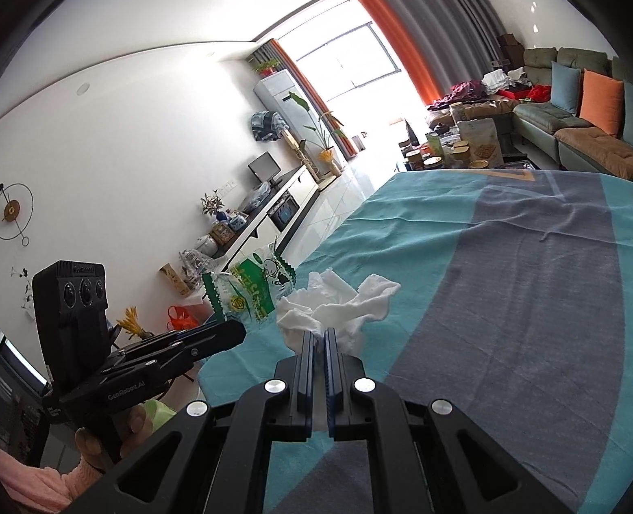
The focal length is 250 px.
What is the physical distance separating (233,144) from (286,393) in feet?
9.636

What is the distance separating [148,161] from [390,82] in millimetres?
3441

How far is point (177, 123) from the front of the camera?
1.944 m

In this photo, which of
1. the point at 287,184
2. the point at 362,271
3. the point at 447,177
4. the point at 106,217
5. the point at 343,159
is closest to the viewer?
the point at 362,271

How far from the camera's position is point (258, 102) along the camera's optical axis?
3.015m

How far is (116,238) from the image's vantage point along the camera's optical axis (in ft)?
4.582

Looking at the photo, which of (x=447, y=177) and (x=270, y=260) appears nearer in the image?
(x=270, y=260)

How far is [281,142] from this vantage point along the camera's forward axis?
10.338 feet

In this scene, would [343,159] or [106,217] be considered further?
[343,159]

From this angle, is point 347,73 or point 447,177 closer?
point 447,177

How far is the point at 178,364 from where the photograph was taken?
0.420ft

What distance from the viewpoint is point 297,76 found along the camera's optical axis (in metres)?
2.956

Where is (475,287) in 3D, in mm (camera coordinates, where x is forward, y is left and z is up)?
(167, -124, -22)

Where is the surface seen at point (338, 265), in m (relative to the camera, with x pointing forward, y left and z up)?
(0.286, -0.026, -0.010)

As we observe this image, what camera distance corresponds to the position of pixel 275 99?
9.527ft

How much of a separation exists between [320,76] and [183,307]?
3.822m

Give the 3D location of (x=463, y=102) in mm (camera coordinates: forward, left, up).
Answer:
(1782, -1411, 1542)

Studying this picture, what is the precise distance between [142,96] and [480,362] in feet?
9.389

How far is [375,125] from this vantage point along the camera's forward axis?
3656 mm

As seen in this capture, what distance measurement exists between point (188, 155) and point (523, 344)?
256.5 cm

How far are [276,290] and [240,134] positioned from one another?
3.011m

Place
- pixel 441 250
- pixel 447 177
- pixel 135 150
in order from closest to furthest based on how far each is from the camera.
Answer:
1. pixel 441 250
2. pixel 447 177
3. pixel 135 150

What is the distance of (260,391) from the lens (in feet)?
0.237
